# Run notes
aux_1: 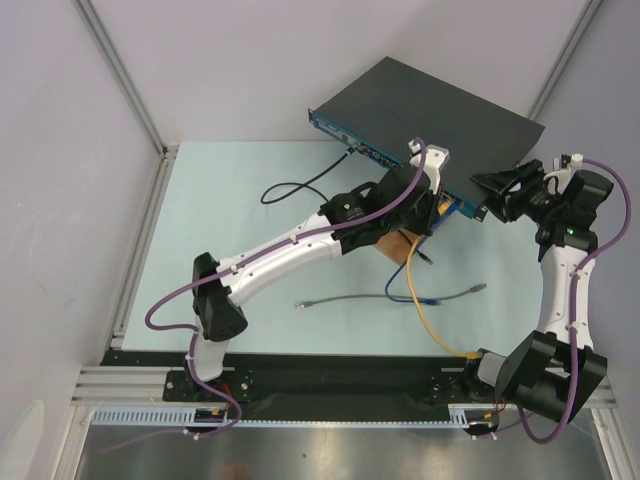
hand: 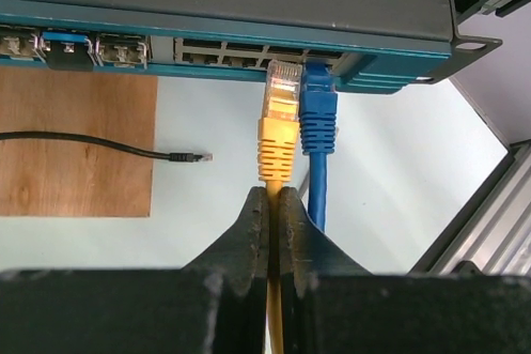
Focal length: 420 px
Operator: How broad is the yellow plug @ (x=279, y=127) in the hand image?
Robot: 13 mm
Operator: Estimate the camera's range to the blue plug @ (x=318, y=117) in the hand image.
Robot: 149 mm
